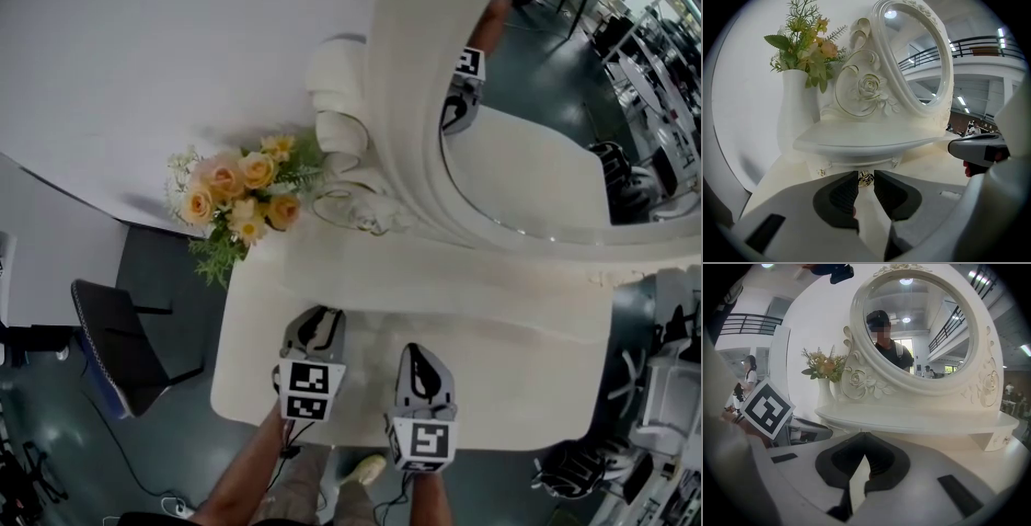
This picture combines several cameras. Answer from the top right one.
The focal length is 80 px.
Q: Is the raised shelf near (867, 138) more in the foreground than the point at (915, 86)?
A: yes
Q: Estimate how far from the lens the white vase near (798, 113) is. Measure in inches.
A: 4.9 inches
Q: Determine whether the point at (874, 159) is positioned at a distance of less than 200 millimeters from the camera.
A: yes
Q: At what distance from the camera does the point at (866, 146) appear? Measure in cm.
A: 8.7 centimeters
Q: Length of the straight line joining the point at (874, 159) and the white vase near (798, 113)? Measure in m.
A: 0.171 meters
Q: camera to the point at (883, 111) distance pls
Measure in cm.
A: 22.5 centimeters
